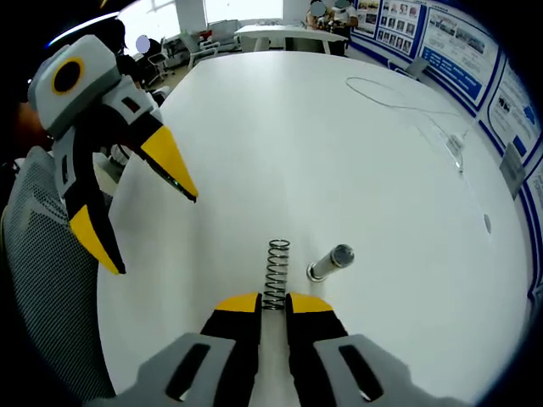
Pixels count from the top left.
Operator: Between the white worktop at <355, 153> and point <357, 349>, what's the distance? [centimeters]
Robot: 19.9 cm.
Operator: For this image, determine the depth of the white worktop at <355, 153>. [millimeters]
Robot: 190 mm.
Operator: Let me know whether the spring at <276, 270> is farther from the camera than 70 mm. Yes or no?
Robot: Yes.
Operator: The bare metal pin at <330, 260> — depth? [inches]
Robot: 3.2 in.
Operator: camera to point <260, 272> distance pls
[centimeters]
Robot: 13.0 cm.
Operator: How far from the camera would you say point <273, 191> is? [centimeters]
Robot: 16.4 cm.
